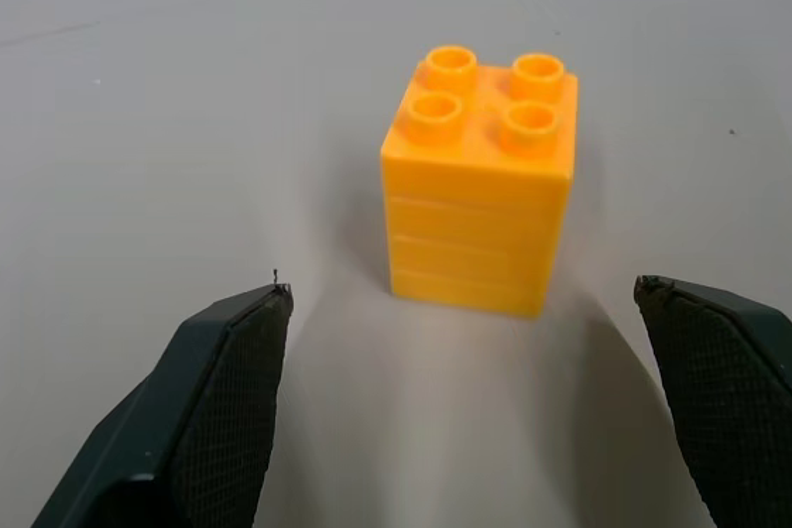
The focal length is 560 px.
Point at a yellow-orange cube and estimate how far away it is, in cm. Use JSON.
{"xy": [480, 141], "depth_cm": 9.4}
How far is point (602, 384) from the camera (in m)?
0.104
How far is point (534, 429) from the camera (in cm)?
9.9
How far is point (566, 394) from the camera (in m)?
0.104
